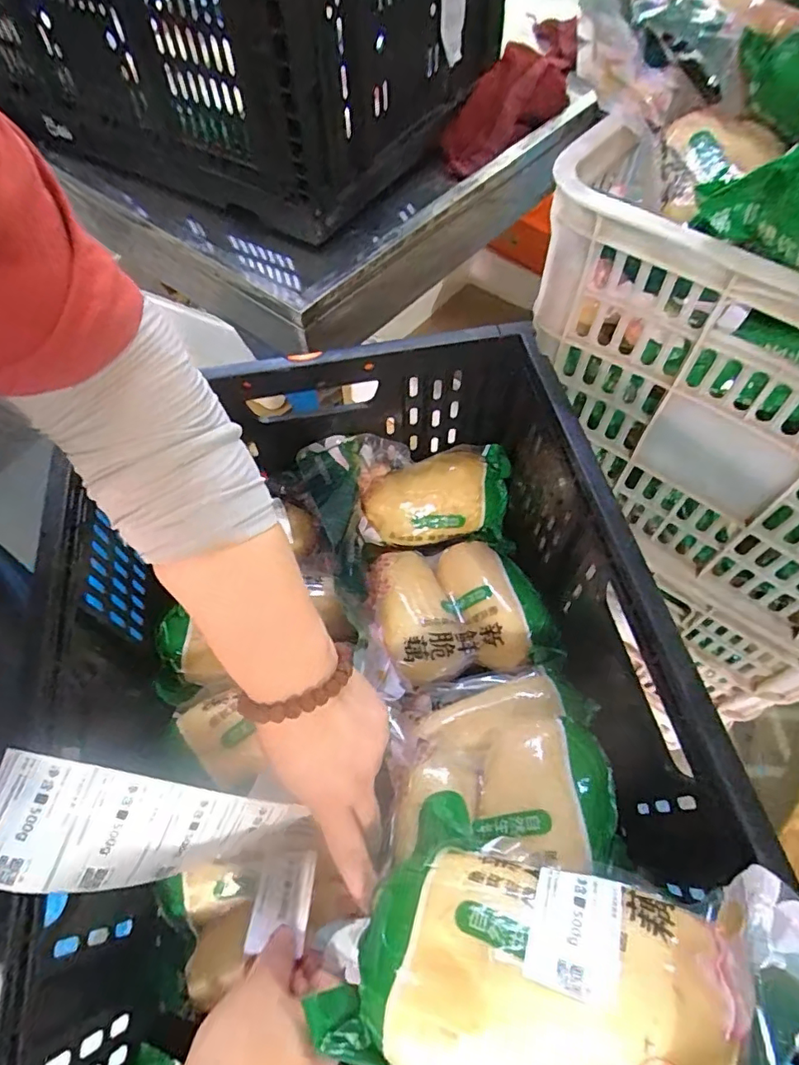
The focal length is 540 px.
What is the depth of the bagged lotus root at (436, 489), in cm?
58.1
